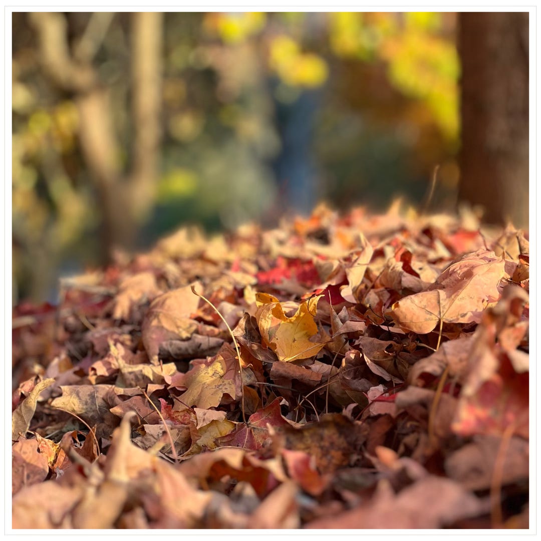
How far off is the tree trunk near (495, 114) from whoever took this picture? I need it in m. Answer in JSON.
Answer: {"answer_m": 3.44}
